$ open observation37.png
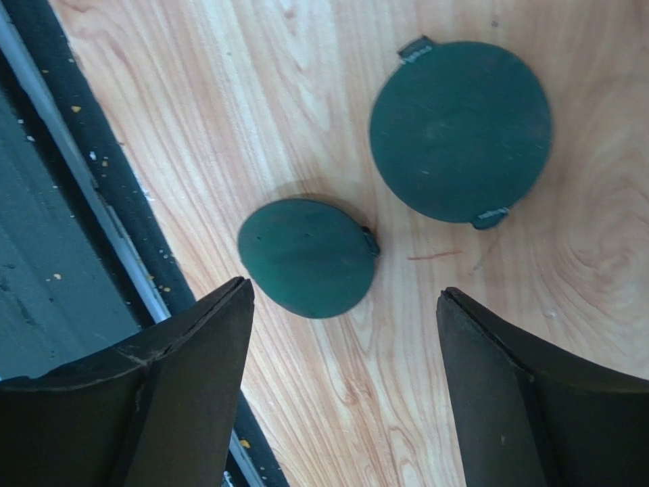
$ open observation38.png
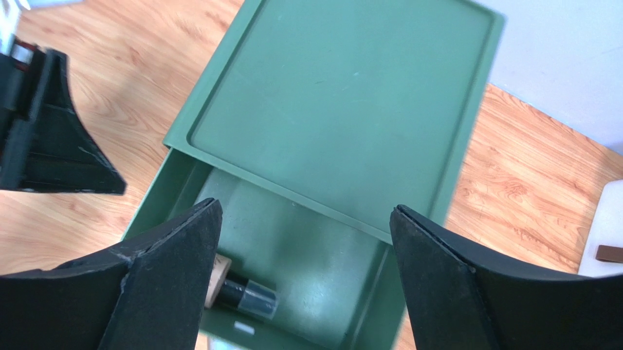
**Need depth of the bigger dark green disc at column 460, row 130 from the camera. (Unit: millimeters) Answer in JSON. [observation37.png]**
{"result_mm": 126}

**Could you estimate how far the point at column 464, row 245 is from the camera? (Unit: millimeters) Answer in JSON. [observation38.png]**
{"result_mm": 92}

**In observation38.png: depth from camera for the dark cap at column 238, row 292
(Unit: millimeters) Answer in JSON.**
{"result_mm": 229}

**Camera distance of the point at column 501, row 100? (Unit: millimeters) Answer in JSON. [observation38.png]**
{"result_mm": 491}

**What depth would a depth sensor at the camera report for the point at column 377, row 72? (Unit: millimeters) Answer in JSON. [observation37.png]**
{"result_mm": 130}

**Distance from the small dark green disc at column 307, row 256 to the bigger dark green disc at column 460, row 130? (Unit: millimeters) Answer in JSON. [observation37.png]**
{"result_mm": 68}

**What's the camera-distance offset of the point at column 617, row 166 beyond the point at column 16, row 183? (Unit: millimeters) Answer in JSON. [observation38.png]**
{"result_mm": 287}

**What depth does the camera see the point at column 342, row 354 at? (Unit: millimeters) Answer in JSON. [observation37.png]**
{"result_mm": 192}

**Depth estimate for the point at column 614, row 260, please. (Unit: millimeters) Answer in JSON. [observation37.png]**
{"result_mm": 138}

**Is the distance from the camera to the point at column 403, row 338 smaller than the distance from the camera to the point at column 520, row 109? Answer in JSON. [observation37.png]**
{"result": false}

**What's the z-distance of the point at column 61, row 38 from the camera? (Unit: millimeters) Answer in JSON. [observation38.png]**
{"result_mm": 415}

